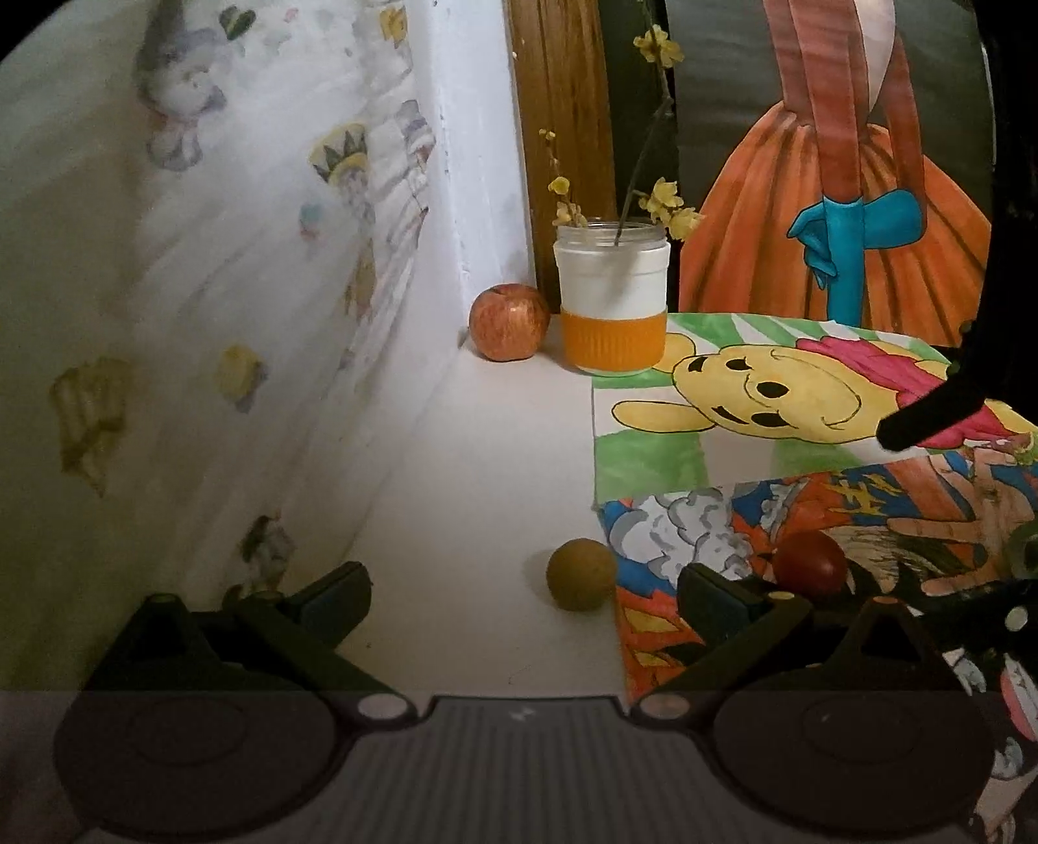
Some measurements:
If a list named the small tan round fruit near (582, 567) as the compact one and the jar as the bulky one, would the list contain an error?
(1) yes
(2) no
(2)
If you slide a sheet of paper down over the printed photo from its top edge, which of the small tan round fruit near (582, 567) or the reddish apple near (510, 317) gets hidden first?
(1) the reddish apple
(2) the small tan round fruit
(1)
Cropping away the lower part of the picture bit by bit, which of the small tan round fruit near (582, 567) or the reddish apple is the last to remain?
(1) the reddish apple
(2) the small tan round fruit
(1)
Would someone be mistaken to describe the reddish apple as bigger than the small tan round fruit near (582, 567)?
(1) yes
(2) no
(2)
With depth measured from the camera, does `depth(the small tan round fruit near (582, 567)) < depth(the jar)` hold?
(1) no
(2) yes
(2)
